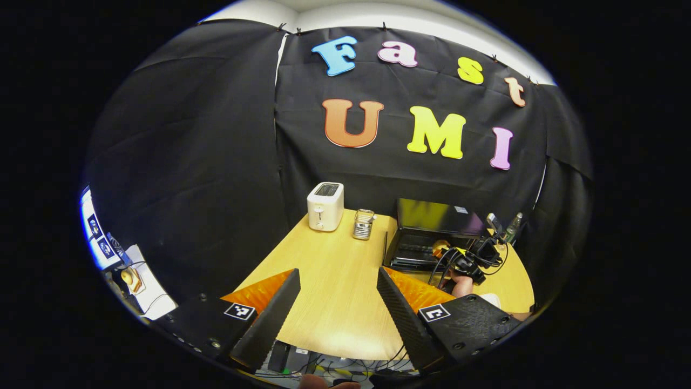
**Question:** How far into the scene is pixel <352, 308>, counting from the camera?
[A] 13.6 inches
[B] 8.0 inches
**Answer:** A

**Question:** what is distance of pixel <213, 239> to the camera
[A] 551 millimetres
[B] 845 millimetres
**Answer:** A

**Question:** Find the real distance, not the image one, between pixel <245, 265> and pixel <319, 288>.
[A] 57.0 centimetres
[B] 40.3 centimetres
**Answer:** A

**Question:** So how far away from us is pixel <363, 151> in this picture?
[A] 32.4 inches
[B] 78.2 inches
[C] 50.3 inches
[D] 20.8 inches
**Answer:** A

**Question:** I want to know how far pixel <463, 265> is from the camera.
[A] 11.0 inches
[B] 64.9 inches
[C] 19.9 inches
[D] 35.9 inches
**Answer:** A

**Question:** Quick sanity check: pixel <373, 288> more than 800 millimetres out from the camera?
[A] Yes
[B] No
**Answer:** B

